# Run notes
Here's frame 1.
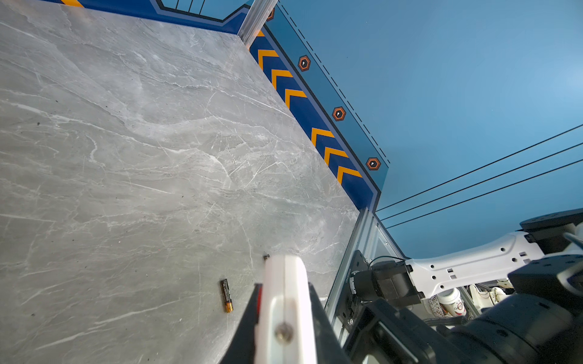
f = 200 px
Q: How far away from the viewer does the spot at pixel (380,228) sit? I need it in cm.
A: 75.0
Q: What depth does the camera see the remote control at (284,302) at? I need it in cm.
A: 6.2
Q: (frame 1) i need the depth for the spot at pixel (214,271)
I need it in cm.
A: 31.9
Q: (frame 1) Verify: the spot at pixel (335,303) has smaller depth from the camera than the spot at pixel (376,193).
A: Yes.
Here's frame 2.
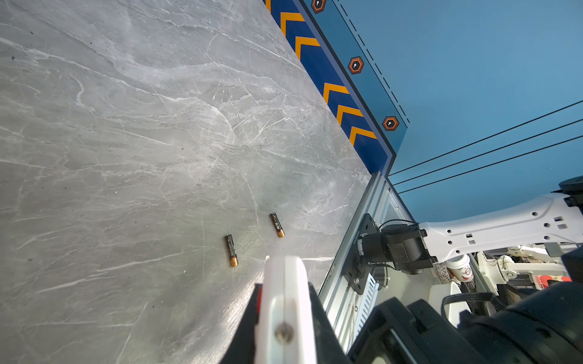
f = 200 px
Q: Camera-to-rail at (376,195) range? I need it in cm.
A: 64.8
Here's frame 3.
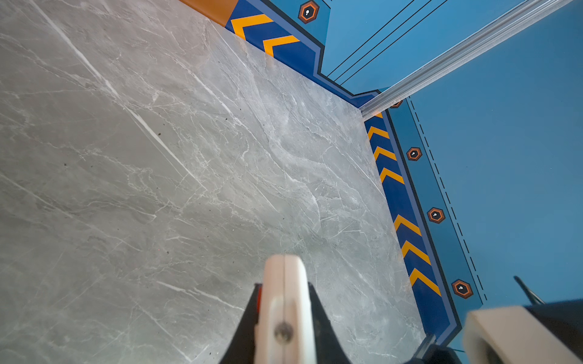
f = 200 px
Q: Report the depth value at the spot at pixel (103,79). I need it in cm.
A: 24.4
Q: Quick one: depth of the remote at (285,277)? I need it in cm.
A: 6.6
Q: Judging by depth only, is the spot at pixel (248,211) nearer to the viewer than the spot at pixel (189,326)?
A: No.
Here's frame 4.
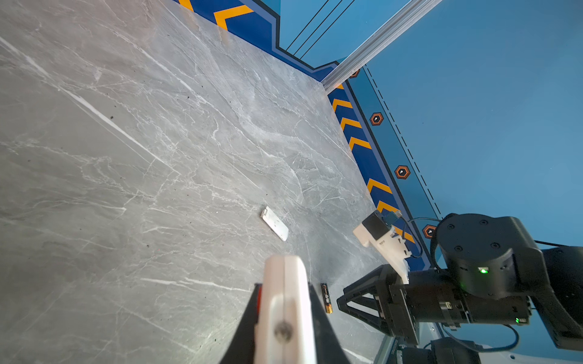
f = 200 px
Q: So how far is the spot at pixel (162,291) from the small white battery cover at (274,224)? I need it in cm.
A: 16.9
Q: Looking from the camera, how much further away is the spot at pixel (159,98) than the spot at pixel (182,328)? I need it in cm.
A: 7.6
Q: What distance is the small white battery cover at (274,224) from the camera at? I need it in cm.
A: 33.0
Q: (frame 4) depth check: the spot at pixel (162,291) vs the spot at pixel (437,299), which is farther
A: spot at pixel (437,299)
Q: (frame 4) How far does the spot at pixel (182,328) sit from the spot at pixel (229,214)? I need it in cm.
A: 12.7
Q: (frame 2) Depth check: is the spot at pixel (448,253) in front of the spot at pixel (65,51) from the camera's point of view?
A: No.
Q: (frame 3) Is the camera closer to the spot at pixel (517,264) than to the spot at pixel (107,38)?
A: No.
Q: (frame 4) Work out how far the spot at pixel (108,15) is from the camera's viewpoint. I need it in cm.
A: 27.3
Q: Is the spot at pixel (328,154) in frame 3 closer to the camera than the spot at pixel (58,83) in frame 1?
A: No.
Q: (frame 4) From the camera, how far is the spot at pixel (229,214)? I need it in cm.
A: 28.7
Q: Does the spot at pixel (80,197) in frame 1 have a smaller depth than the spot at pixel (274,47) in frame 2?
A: Yes.
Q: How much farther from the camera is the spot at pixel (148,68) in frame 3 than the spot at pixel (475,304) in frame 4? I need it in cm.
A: 5.5
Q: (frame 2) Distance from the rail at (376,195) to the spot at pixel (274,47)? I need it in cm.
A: 51.0
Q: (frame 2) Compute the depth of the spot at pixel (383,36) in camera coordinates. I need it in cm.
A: 54.5
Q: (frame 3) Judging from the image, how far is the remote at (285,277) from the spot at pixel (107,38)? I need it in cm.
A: 35.8
